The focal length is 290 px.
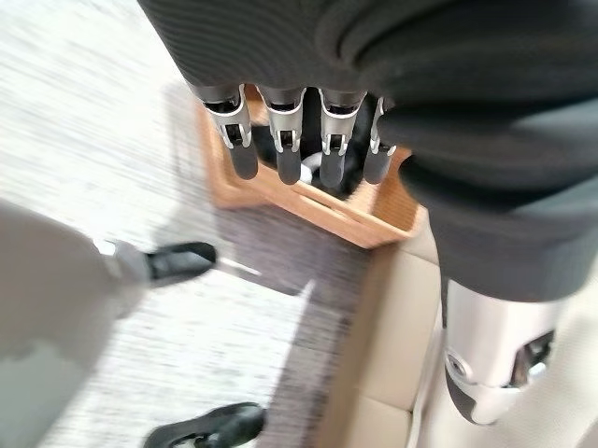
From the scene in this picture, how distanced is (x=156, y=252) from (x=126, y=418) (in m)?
0.274

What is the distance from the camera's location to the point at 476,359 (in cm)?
7.7

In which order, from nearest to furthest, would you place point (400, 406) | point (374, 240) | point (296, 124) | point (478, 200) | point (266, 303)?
point (478, 200) < point (296, 124) < point (400, 406) < point (374, 240) < point (266, 303)

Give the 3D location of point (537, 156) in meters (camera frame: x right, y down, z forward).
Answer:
(0.038, -0.014, 0.048)

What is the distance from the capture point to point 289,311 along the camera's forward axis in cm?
60.0

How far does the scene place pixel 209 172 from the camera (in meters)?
0.531

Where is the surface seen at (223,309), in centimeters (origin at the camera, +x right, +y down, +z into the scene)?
(-15.2, 12.9, 55.1)

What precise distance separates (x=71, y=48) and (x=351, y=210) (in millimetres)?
560

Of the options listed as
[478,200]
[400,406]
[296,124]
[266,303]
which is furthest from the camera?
[266,303]

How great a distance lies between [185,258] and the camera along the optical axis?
20.08 inches

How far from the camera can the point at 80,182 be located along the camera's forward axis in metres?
0.485

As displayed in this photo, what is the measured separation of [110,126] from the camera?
1.681ft

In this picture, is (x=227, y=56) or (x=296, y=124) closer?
(x=227, y=56)

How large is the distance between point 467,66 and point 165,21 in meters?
0.067

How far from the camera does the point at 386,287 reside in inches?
17.93

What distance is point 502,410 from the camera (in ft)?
0.273

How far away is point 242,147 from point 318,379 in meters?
0.573

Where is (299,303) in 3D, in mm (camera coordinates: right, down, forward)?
(-11, 131, 612)

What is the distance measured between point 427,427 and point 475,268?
1.373 feet

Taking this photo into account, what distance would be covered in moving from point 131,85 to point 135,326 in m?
0.429

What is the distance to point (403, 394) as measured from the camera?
40.8 centimetres

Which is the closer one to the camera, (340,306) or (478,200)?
(478,200)

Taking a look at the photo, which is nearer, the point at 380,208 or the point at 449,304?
the point at 449,304
